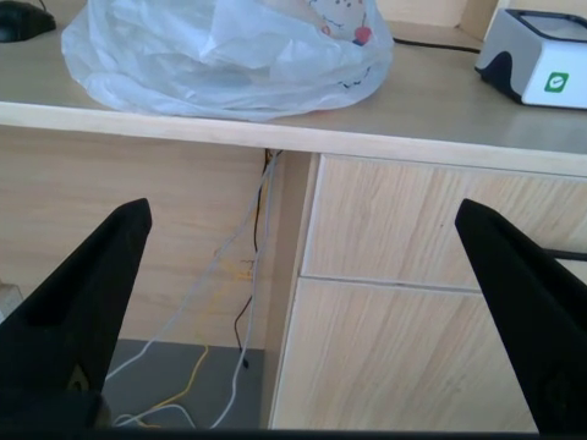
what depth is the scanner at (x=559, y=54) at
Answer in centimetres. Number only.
37.8
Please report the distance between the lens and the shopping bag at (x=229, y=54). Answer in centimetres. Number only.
26.4
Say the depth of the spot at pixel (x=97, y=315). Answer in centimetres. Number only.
8.6
